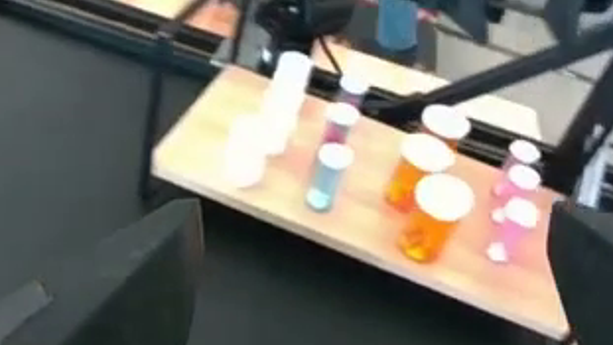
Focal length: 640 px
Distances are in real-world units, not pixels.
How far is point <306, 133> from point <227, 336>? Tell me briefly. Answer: Around 23 centimeters, point to point.
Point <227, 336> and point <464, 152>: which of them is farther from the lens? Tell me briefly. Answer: Point <464, 152> sits farther back.
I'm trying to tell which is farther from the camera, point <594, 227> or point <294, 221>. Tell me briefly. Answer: Farther: point <294, 221>
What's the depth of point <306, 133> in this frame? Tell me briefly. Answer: Approximately 66 centimeters.
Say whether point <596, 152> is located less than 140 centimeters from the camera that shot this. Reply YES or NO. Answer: YES
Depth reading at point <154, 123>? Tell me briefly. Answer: 54 centimeters, roughly.
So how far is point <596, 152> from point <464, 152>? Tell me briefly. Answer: Just about 15 centimeters.
